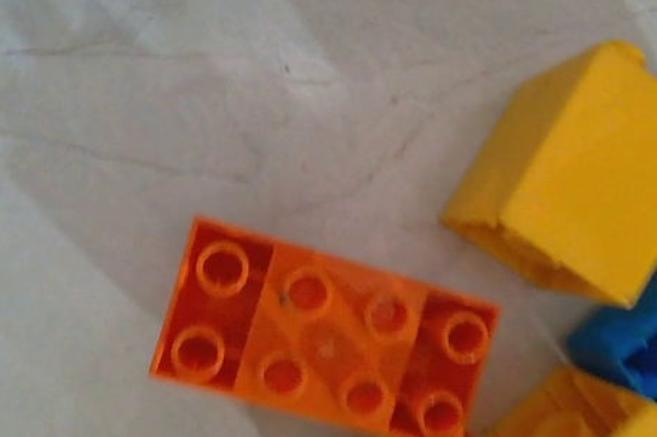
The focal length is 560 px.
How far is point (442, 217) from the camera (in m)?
0.129
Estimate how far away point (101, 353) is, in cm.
12.1
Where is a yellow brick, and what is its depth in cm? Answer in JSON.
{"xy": [583, 182], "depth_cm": 10.1}
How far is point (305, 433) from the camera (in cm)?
12.8
